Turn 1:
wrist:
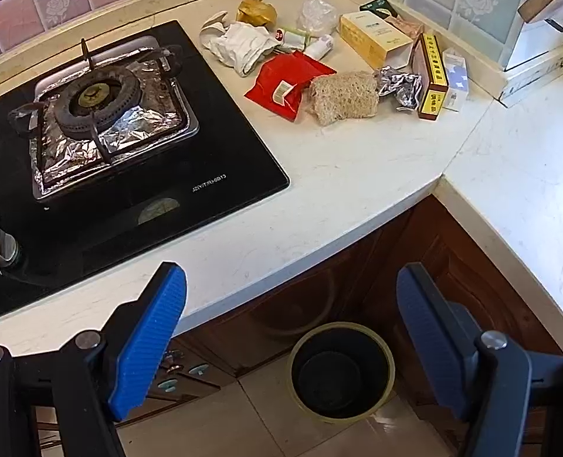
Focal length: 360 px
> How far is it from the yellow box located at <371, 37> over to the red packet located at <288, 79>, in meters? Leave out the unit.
0.15
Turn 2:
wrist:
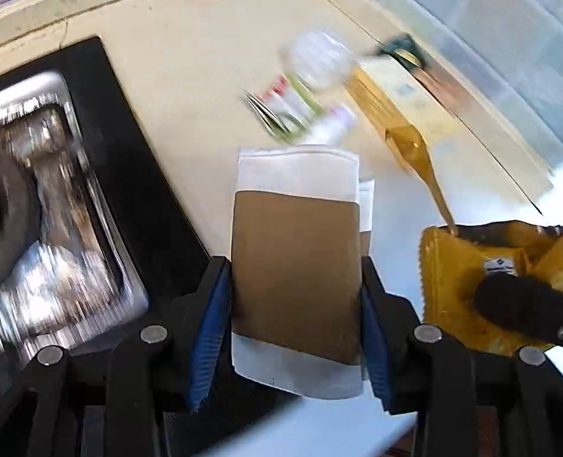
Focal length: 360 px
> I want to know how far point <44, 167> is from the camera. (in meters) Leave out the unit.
0.25
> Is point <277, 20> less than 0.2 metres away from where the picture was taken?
nope
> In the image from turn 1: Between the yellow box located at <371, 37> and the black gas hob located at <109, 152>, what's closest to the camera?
black gas hob
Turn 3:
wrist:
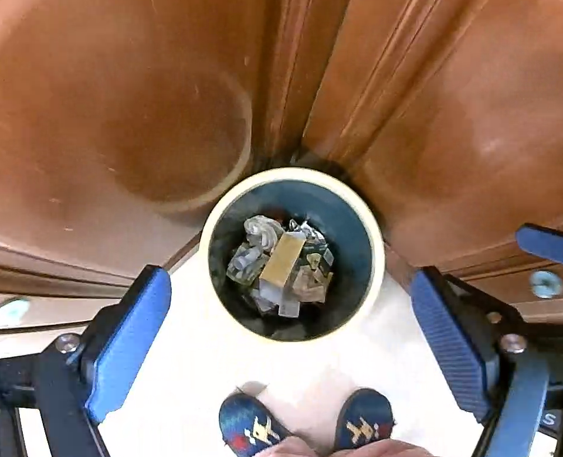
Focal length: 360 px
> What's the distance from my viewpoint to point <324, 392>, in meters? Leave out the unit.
0.64
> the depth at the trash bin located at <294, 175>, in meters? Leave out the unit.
0.47
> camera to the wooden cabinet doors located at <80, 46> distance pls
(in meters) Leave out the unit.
0.12
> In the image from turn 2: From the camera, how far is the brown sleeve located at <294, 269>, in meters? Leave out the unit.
0.11
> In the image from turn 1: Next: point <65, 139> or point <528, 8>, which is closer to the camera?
point <528, 8>
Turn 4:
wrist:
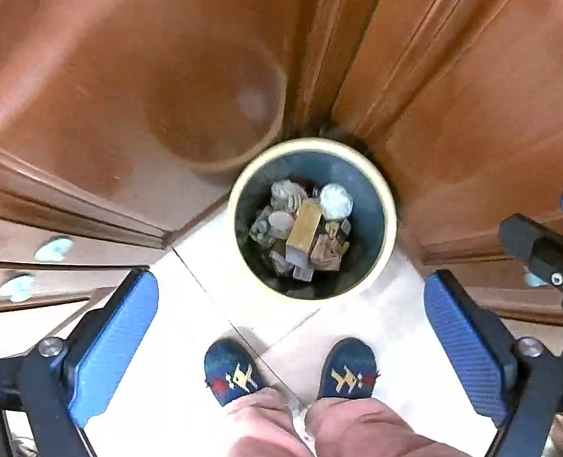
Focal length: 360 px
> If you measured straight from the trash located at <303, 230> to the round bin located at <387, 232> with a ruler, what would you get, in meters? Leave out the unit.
0.17
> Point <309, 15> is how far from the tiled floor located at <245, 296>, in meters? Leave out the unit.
0.60
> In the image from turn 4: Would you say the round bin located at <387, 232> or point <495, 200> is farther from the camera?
round bin located at <387, 232>
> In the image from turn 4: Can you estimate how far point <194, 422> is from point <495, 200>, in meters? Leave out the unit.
0.73
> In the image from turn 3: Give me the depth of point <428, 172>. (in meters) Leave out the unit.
0.33
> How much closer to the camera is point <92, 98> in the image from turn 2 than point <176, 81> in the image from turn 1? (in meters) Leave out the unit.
0.15
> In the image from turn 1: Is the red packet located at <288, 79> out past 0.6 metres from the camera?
nope
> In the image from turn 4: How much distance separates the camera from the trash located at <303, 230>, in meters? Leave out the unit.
0.63
